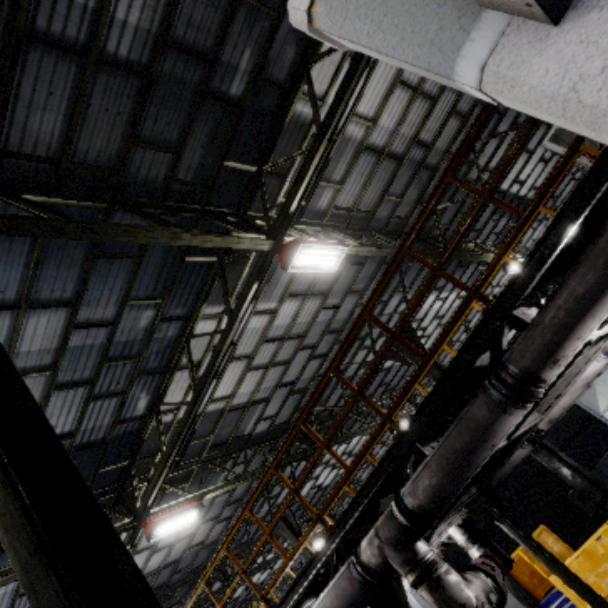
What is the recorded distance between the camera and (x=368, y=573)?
692 centimetres

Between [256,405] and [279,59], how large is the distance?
9876 millimetres

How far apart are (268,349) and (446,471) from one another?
8.33m

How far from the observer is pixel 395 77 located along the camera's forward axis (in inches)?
444

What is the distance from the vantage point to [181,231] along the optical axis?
25.9 ft

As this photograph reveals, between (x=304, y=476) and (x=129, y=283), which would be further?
(x=129, y=283)

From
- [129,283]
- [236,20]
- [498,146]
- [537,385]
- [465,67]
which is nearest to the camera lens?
[465,67]

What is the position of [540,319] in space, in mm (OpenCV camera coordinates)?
(2258, 155, 5773)

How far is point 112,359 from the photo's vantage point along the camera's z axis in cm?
993

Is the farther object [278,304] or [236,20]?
[278,304]

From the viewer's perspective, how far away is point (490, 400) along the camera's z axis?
19.8ft

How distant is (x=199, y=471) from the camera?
580 inches

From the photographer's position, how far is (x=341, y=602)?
7170 mm

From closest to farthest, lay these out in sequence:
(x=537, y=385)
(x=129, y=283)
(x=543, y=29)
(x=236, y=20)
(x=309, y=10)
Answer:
(x=543, y=29) < (x=309, y=10) < (x=537, y=385) < (x=236, y=20) < (x=129, y=283)

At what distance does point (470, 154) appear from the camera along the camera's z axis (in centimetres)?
1544

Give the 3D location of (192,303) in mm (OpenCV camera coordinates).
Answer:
(-2344, -20, 10756)

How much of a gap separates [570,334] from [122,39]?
616 centimetres

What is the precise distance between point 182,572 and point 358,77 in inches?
725

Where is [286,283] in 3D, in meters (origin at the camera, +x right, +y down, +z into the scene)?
(-0.52, -0.50, 12.91)

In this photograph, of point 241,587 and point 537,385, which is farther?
point 241,587

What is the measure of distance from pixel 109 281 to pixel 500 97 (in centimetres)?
727

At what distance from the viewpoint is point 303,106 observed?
978cm

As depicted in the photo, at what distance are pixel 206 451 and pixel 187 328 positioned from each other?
5.49 meters
